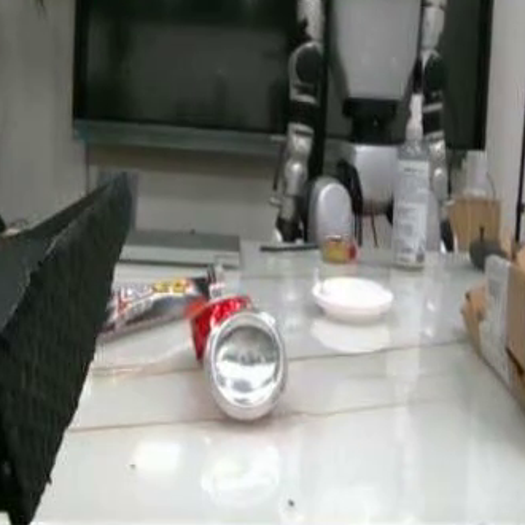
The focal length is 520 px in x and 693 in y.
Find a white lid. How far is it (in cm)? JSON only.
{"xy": [353, 301], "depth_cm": 55.6}
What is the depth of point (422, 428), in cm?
33.5
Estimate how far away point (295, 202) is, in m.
1.152
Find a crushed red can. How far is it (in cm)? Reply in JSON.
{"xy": [242, 353], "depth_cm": 33.9}
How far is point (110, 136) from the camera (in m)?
2.394
